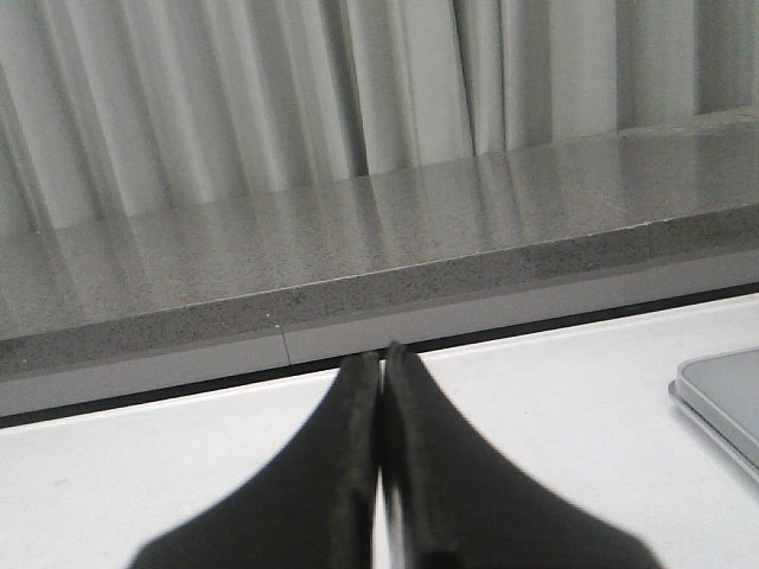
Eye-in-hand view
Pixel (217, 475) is zero inches above the table.
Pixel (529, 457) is zero inches above the table.
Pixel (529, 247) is four inches above the table.
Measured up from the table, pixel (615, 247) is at three inches.
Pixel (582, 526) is nine inches above the table.
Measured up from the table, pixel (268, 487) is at nine inches.
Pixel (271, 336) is two inches above the table.
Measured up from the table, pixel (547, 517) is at nine inches.
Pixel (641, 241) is three inches above the table.
